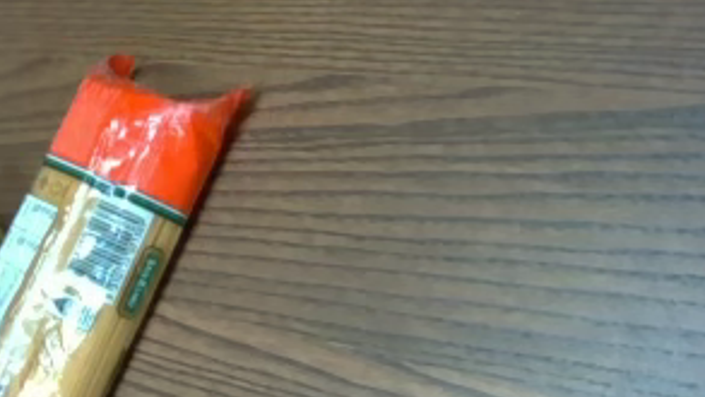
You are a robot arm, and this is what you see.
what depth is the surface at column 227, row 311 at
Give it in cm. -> 33.9 cm
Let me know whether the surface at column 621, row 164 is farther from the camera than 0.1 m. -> Yes
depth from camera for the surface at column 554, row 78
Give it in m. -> 0.327 m
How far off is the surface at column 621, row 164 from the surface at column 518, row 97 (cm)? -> 5.0 cm
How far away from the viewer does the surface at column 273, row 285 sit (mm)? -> 336 mm
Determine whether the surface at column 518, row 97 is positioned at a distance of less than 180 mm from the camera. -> No
